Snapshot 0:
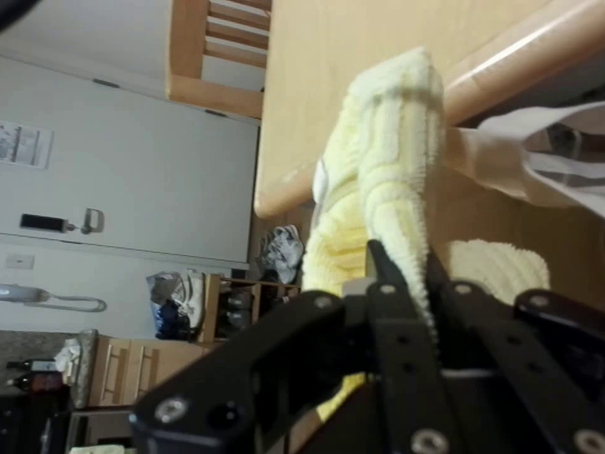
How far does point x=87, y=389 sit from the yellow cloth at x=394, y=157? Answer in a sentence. In the real scene, the yellow cloth at x=394, y=157 and point x=87, y=389 are separated by 1.8 metres, point to point.
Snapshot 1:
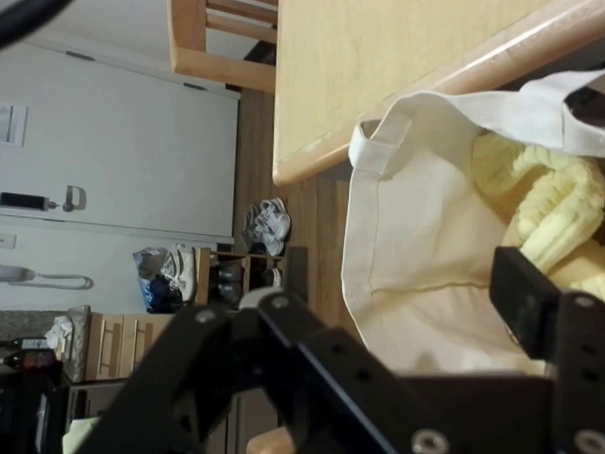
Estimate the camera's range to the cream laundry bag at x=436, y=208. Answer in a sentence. Measured from the camera, the cream laundry bag at x=436, y=208 is 0.4 metres away.
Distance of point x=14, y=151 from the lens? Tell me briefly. The range from the camera to point x=14, y=151 is 2.3 metres.
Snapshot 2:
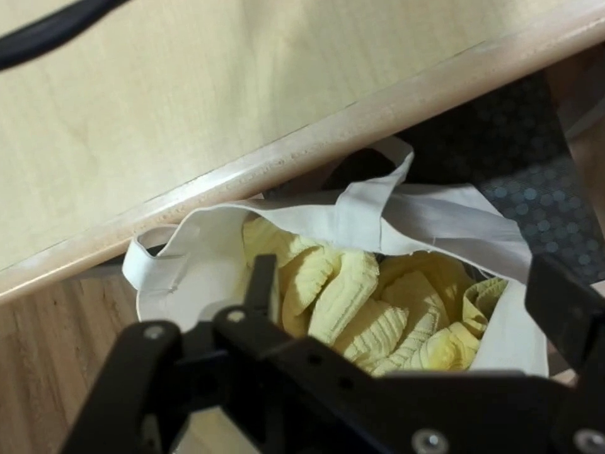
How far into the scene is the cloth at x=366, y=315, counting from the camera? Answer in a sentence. From the viewpoint of this photo, the cloth at x=366, y=315 is 0.4 metres away.
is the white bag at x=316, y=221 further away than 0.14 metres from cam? Yes.
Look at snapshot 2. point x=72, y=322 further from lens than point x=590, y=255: Yes.
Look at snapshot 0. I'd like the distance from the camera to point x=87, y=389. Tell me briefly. The depth at point x=87, y=389 is 1.7 metres.
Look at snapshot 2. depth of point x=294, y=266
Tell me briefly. The z-distance from the camera to point x=294, y=266 is 0.4 metres.
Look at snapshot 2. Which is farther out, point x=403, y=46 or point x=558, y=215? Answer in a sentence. Comparing point x=558, y=215 and point x=403, y=46, the more distant object is point x=558, y=215.
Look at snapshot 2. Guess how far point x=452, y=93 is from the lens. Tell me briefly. The range from the camera to point x=452, y=93 is 0.3 metres.
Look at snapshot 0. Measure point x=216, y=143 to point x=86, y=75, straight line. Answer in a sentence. Taking depth into account, point x=216, y=143 and point x=86, y=75 are 0.8 metres apart.
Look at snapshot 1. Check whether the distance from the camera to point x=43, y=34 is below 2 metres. No.
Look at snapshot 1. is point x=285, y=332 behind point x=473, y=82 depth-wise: No.
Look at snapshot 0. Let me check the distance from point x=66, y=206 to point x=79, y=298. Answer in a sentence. A straight line from point x=66, y=206 to point x=79, y=298 would be 0.5 metres long.
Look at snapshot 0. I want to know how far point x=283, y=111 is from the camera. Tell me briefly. The range from the camera to point x=283, y=111 is 0.5 metres.
